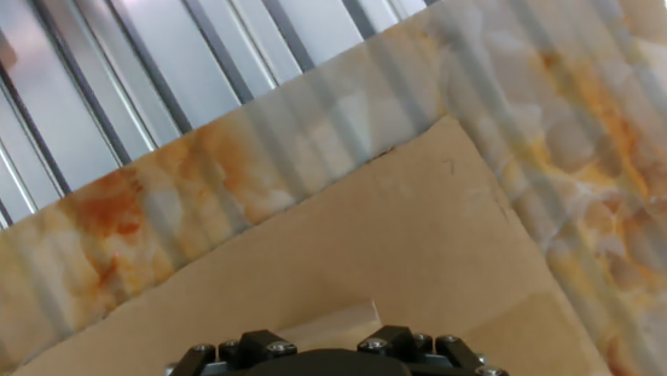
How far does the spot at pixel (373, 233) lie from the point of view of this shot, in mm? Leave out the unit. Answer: 306
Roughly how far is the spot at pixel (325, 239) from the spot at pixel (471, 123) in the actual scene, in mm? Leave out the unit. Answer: 105
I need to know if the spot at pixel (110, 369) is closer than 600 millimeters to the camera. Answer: yep
